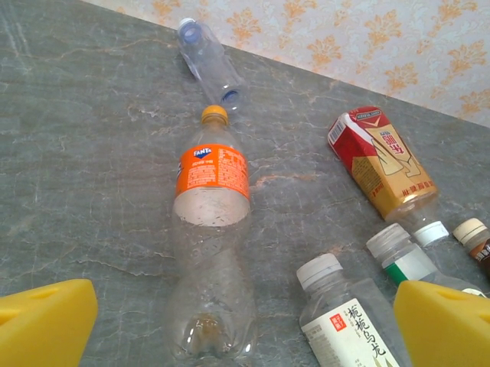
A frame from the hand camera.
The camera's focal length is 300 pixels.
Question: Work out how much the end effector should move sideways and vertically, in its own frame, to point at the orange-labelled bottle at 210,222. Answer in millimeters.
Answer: In the tool frame, pointing the fingers straight at the orange-labelled bottle at 210,222 calls for a shift of 27 millimeters left and 59 millimeters down.

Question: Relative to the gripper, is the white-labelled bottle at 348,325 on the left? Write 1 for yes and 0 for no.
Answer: 0

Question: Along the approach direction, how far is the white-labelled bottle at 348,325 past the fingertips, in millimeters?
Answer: Depth-wise, along the approach, the white-labelled bottle at 348,325 lies in front of the fingers by 92 millimeters.

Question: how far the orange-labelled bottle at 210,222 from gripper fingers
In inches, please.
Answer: Straight-line range from the fingertips to the orange-labelled bottle at 210,222: 5.8 inches.

